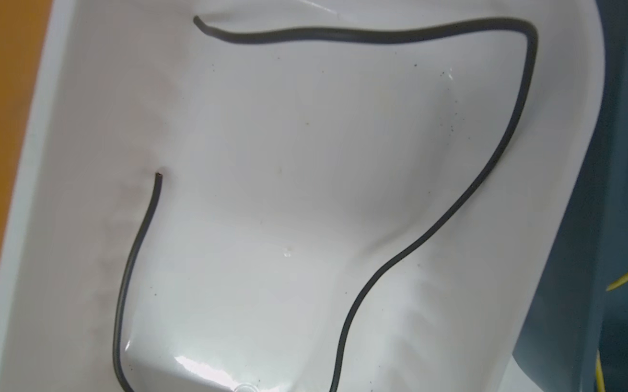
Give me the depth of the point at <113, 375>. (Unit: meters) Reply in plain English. Measured from the camera, the point at <113, 375> is 0.145 meters away.
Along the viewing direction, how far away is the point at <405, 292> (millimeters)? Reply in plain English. The distance between the lens and the point at <405, 292> is 160 millimeters.
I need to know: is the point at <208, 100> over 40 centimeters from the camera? no
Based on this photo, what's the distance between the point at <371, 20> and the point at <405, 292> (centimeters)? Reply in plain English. Measured in 3D, the distance from the point at <371, 20> to the point at <405, 292> is 12.1 centimeters.
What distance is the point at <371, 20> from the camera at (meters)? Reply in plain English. The camera sees the point at <371, 20> at a depth of 0.155 meters.
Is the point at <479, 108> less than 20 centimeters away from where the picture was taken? yes
